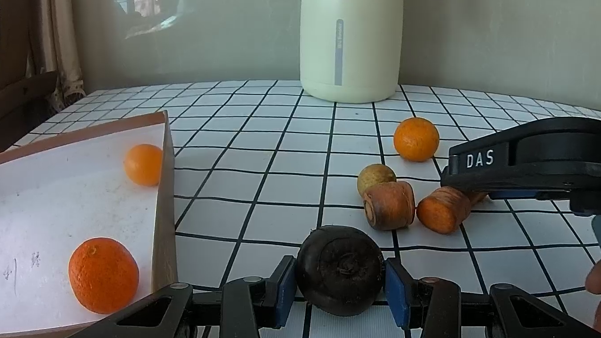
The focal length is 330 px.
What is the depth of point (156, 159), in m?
0.221
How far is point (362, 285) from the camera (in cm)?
12.8
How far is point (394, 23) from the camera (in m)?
0.368
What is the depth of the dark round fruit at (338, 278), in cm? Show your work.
Actual size ≈ 3.8 cm
Opposite edges: (338, 315), (340, 226)
Size in the image = sqrt((340 - 338)^2 + (315 - 226)^2) = 89 px
Depth = focal length * actual size / size in the image = 330 * 3.8 / 89 = 14.1 cm
